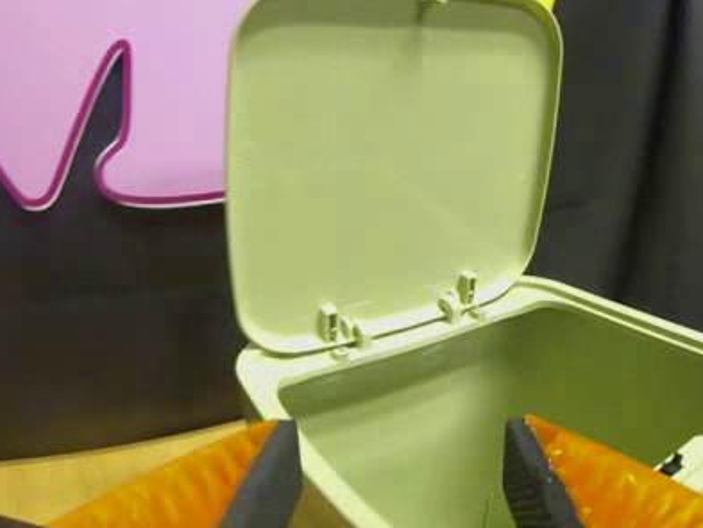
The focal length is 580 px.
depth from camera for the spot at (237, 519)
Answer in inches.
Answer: Roughly 4.1 inches.
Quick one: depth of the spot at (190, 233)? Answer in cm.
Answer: 42.9 centimetres, roughly.
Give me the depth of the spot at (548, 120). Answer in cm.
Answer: The depth is 31.3 centimetres.
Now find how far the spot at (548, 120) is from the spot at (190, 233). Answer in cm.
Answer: 27.5 centimetres or so.
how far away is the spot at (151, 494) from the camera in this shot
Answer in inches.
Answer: 4.3 inches from the camera.
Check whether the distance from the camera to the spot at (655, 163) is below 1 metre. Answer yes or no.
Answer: Yes
